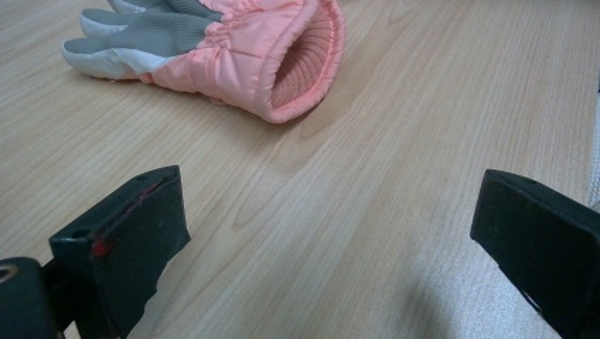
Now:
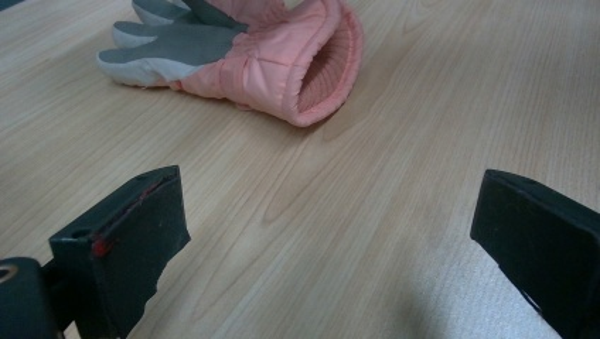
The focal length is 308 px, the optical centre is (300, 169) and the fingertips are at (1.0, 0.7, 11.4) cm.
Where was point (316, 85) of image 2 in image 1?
[293, 79]
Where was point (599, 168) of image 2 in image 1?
[586, 168]
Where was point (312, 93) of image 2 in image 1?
[288, 88]
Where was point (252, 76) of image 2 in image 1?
[224, 69]
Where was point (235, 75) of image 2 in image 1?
[207, 68]
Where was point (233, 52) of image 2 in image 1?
[205, 43]
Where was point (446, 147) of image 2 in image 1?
[430, 145]
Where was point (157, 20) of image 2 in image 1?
[129, 8]
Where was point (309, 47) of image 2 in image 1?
[283, 37]
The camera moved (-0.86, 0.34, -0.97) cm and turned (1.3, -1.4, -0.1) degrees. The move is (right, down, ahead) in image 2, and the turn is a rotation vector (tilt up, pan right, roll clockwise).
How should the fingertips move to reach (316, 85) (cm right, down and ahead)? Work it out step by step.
Match in image 1: (293, 79)
Lens distortion: small
Without the rotation = (293, 79) rotated by (-1.3, 1.4, 0.1) degrees = (301, 87)
Parallax in x = 301 - 316 = -15 px
Pixels from centre = 301 - 300 = 1 px
Depth = (focal length * move right - pixels from centre * move ahead) / parallax = (308 * (-0.86) - 1 * (-0.97)) / (-15) = (-264.88 - (-0.97)) / (-15) = -263.91 / (-15) = 17.6 cm
Right of the camera = (x - centre x) * depth / focal length = (316 - 300) * 17.6 / 308 = 0.9 cm
Down from the camera = (y - centre y) * depth / focal length = (85 - 169) * 17.6 / 308 = -4.8 cm
Offset = (right, down, depth) - fingertips = (0.9, -4.8, 17.6) - (1.0, 0.7, 11.4) = (-0.1, -5.5, 6.2) cm
Between the fingers? no
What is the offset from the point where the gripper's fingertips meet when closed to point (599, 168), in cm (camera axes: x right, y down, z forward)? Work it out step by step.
Match in image 1: (586, 168)
Lens distortion: small
Without the rotation = (586, 168) rotated by (-1.3, 1.4, 0.1) degrees = (600, 176)
Parallax in y = 176 - 168 = 8 px, too small to triangulate
Estimated depth ≈ 14.4 cm
Right of the camera = (x - centre x) * depth / focal length = (599 - 300) * 14.4 / 308 = 14.0 cm
Down from the camera = (y - centre y) * depth / focal length = (168 - 169) * 14.4 / 308 = 0.0 cm
Offset = (right, down, depth) - fingertips = (14.0, 0.0, 14.4) - (1.0, 0.7, 11.4) = (13.0, -0.7, 3.0) cm
Between the fingers? no
